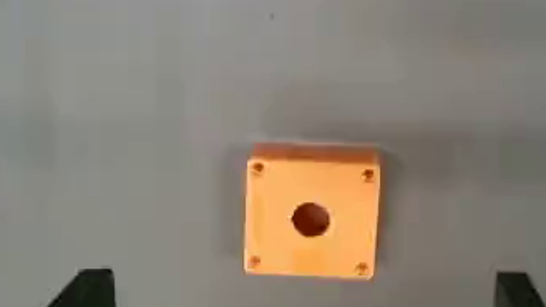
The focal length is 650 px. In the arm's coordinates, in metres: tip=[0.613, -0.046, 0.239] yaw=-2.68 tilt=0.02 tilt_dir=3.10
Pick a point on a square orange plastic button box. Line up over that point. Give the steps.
Square orange plastic button box: at (312, 196)
Where the gripper would land: (329, 101)
Gap right in the image ≈ -0.009 m
Gap up in the image ≈ -0.050 m
Image right, in the arm's axes = (cos(yaw), sin(yaw)) = (cos(-2.68), sin(-2.68)) = (-0.895, -0.445)
Image up, in the arm's axes = (-sin(yaw), cos(yaw)) = (0.445, -0.895)
Move = gap right × image right + gap up × image up = -0.009 × (-0.895, -0.445) + (-0.050) × (0.445, -0.895) = (-0.014, 0.049) m
Target = tip + move = (0.613, -0.046) + (-0.014, 0.049) = (0.599, 0.003) m
Distance to move = √((-0.014)² + 0.049²) = 0.051 m
Lined up already (within 0.02 m)? 0.051 ≥ 0.02, so no
